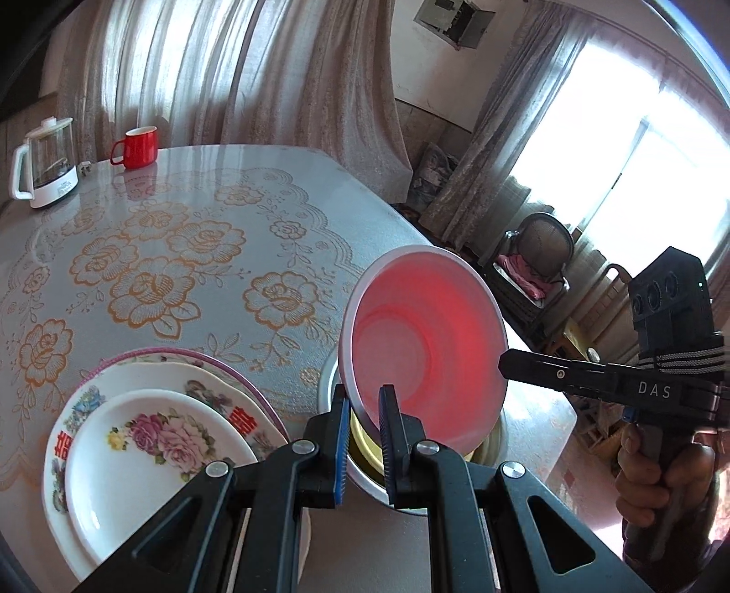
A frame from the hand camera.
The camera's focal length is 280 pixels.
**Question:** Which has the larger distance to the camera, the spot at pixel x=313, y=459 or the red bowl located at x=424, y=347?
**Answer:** The red bowl located at x=424, y=347 is more distant.

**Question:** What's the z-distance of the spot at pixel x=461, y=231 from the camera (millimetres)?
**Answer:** 2267 mm, roughly.

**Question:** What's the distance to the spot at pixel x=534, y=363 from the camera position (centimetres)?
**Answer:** It's 13 cm away.

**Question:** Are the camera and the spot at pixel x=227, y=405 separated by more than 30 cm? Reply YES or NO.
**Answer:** NO

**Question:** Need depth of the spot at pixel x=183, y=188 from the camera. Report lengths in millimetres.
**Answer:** Estimated at 398 mm.

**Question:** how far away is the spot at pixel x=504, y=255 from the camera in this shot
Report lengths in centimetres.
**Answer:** Estimated at 169 cm.

